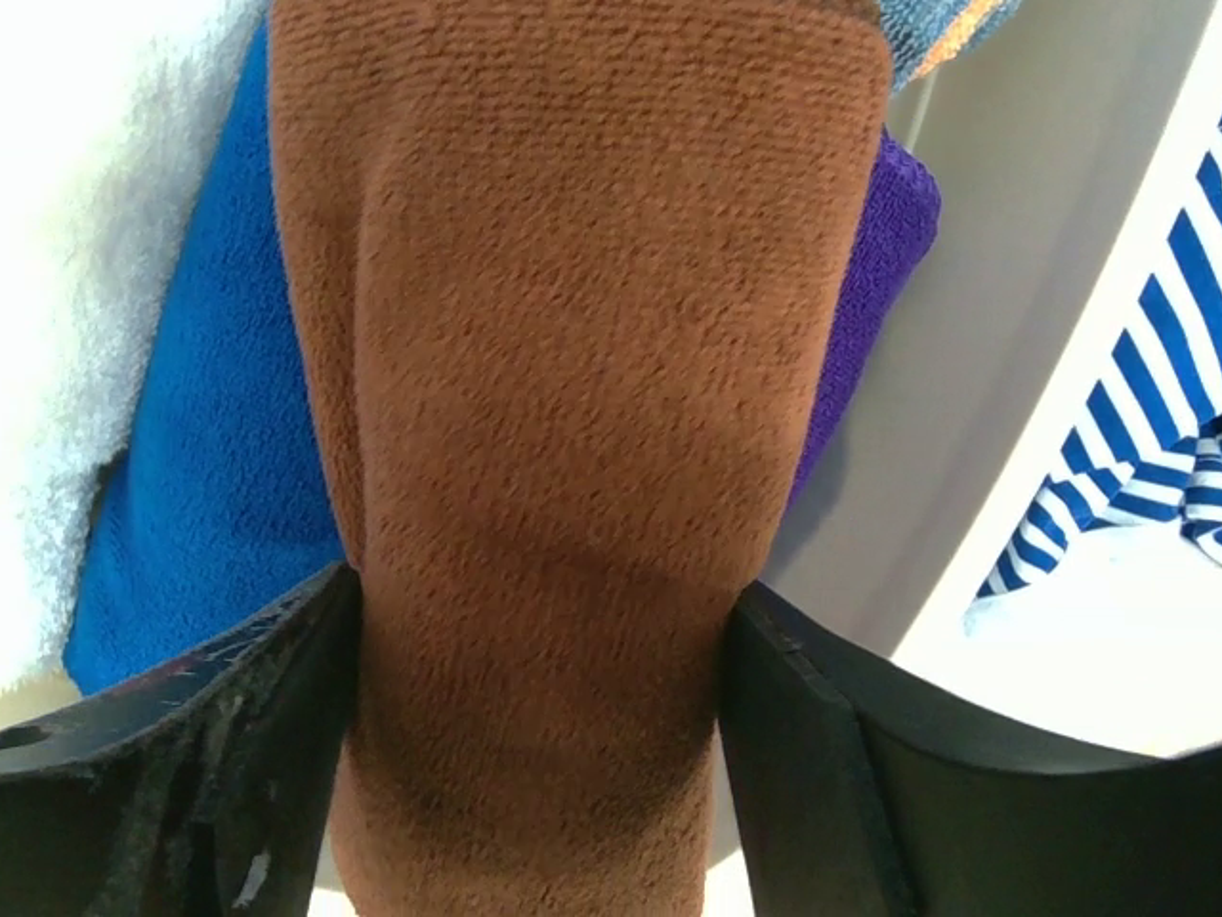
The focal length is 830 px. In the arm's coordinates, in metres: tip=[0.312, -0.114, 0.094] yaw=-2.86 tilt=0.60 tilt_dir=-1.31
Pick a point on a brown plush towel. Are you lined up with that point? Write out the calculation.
Brown plush towel: pixel (573, 167)
Going straight down, the gripper lands at: (538, 577)
Gap right in the picture ≈ 0.004 m
Gap up in the picture ≈ 0.068 m
Picture right, in the arm's axes = (cos(yaw), sin(yaw)) = (cos(-2.86), sin(-2.86)) = (-0.961, -0.278)
Picture up, in the arm's axes = (-sin(yaw), cos(yaw)) = (0.278, -0.961)
Move = gap right · picture right + gap up · picture up = 0.004 · (-0.961, -0.278) + 0.068 · (0.278, -0.961) = (0.015, -0.066) m
Target = tip + move = (0.312, -0.114) + (0.015, -0.066) = (0.327, -0.180) m
Length of the move = √(0.015² + (-0.066)²) = 0.068 m
Lined up (within 0.02 m)? 0.068 ≥ 0.02, so no
